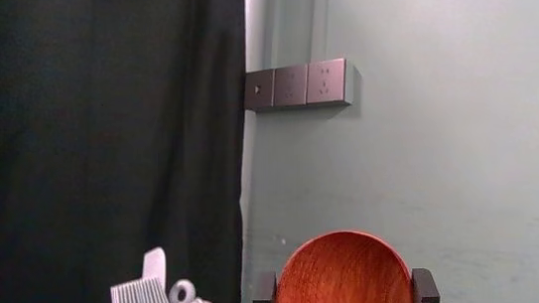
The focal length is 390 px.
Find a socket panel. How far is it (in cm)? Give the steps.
Pixel: (299, 86)
Opposite edges: (290, 67), (290, 106)
Size in pixels = 106 - 67 = 39 px
True size ≈ 8.5 cm
Depth = focal length × true size / size in pixels = 390 × 8.5 / 39 = 85.0 cm
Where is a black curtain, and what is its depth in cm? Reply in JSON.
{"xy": [120, 51], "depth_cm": 75.8}
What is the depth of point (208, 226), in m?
0.852
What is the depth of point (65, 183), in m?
0.701
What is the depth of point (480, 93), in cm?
66.2
